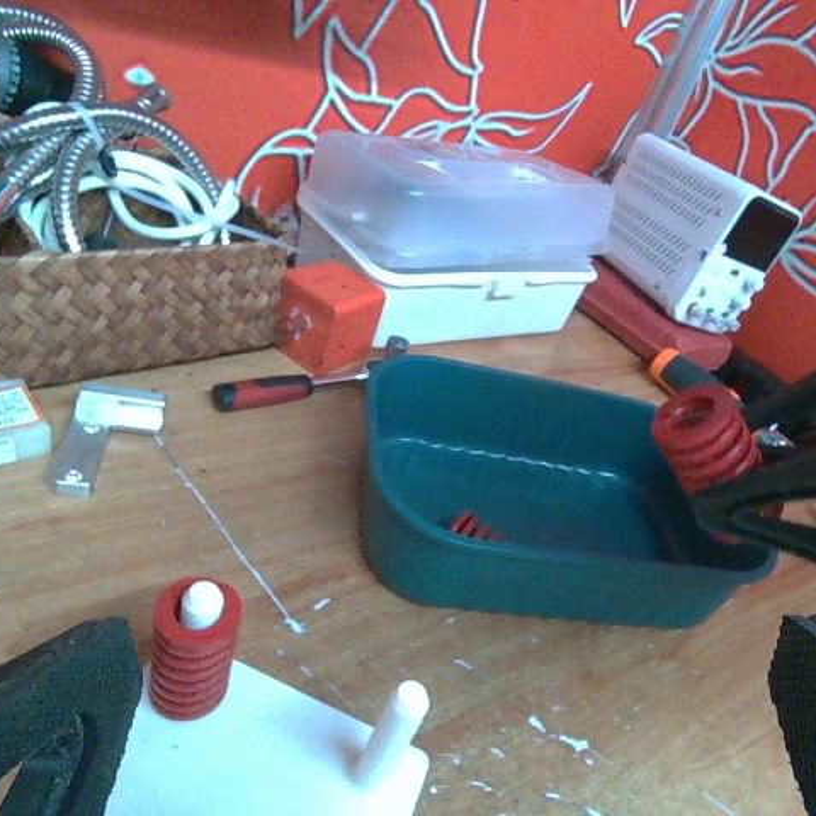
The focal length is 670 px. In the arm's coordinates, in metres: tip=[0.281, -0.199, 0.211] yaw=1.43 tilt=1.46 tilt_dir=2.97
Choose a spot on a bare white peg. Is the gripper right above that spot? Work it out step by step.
Bare white peg: pixel (391, 723)
Going straight down, the gripper lands: below the picture
Gap right in the picture ≈ 0.019 m
Gap up in the picture ≈ 0.073 m
Picture right, in the arm's axes = (cos(yaw), sin(yaw)) = (cos(1.43), sin(1.43)) = (0.140, 0.990)
Picture up, in the arm's axes = (-sin(yaw), cos(yaw)) = (-0.990, 0.140)
Move = gap right × picture right + gap up × picture up = 0.019 × (0.140, 0.990) + 0.073 × (-0.990, 0.140) = (-0.070, 0.029) m
Target = tip + move = (0.281, -0.199) + (-0.070, 0.029) = (0.211, -0.170) m
Distance to move = √((-0.070)² + 0.029²) = 0.076 m
Lined up (within 0.02 m)? 0.076 ≥ 0.02, so no
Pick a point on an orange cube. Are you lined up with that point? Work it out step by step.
Orange cube: pixel (330, 318)
Going straight down, the gripper lands: below the picture
Gap right in the picture ≈ -0.050 m
Gap up in the picture ≈ 0.363 m
Picture right, in the arm's axes = (cos(yaw), sin(yaw)) = (cos(1.43), sin(1.43)) = (0.140, 0.990)
Picture up, in the arm's axes = (-sin(yaw), cos(yaw)) = (-0.990, 0.140)
Move = gap right × picture right + gap up × picture up = -0.050 × (0.140, 0.990) + 0.363 × (-0.990, 0.140) = (-0.366, 0.001) m
Target = tip + move = (0.281, -0.199) + (-0.366, 0.001) = (-0.085, -0.198) m
Distance to move = √((-0.366)² + 0.001²) = 0.366 m
Lined up (within 0.02 m)? 0.366 ≥ 0.02, so no
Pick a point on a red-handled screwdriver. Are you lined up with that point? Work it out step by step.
Red-handled screwdriver: pixel (276, 390)
Going straight down, the gripper lands: below the picture
Gap right in the picture ≈ -0.071 m
Gap up in the picture ≈ 0.314 m
Picture right, in the arm's axes = (cos(yaw), sin(yaw)) = (cos(1.43), sin(1.43)) = (0.140, 0.990)
Picture up, in the arm's axes = (-sin(yaw), cos(yaw)) = (-0.990, 0.140)
Move = gap right × picture right + gap up × picture up = -0.071 × (0.140, 0.990) + 0.314 × (-0.990, 0.140) = (-0.321, -0.026) m
Target = tip + move = (0.281, -0.199) + (-0.321, -0.026) = (-0.040, -0.225) m
Distance to move = √((-0.321)² + (-0.026)²) = 0.322 m
Lined up (within 0.02 m)? 0.322 ≥ 0.02, so no
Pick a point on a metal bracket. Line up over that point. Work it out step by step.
Metal bracket: pixel (80, 453)
Going straight down, the gripper lands: below the picture
Gap right in the picture ≈ -0.152 m
Gap up in the picture ≈ 0.221 m
Picture right, in the arm's axes = (cos(yaw), sin(yaw)) = (cos(1.43), sin(1.43)) = (0.140, 0.990)
Picture up, in the arm's axes = (-sin(yaw), cos(yaw)) = (-0.990, 0.140)
Move = gap right × picture right + gap up × picture up = -0.152 × (0.140, 0.990) + 0.221 × (-0.990, 0.140) = (-0.240, -0.120) m
Target = tip + move = (0.281, -0.199) + (-0.240, -0.120) = (0.041, -0.319) m
Distance to move = √((-0.240)² + (-0.120)²) = 0.268 m
Lined up before moving (within 0.02 m)? 0.268 ≥ 0.02, so no
